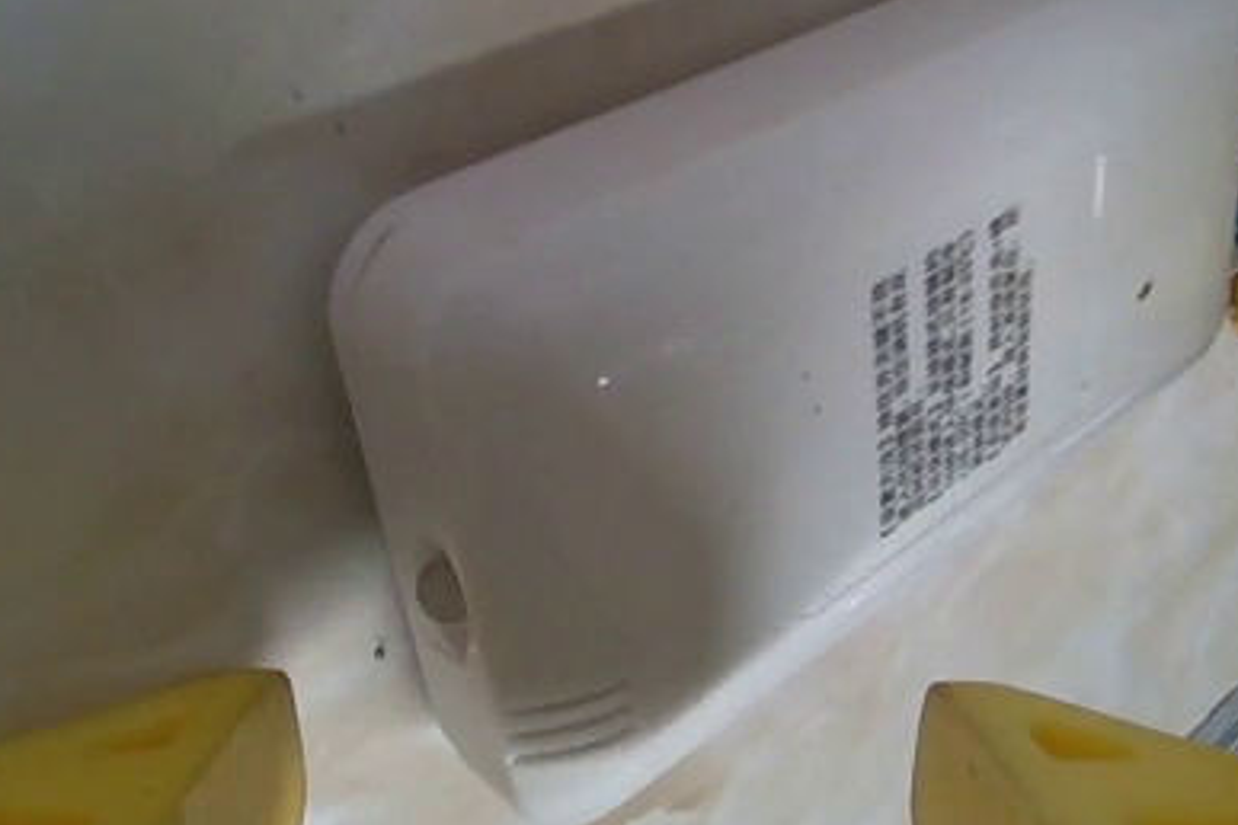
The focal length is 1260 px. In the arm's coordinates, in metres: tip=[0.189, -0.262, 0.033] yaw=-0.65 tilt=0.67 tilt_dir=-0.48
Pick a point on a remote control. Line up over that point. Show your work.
Remote control: at (782, 401)
Spot straight below the gripper: (588, 719)
Error right in the picture: about 0.017 m
Error up in the picture: about 0.023 m
Picture right, in the arm's axes = (cos(yaw), sin(yaw)) = (cos(-0.65), sin(-0.65)) = (0.796, -0.605)
Picture up, in the arm's axes = (-sin(yaw), cos(yaw)) = (0.605, 0.796)
Move = error right * picture right + error up * picture up = 0.017 * (0.796, -0.605) + 0.023 * (0.605, 0.796) = (0.027, 0.008) m
Target = tip + move = (0.189, -0.262) + (0.027, 0.008) = (0.216, -0.254) m
Distance to move = sqrt(0.027^2 + 0.008^2) = 0.028 m
Lined up to begin with (within 0.02 m)? 0.028 >= 0.02, so no
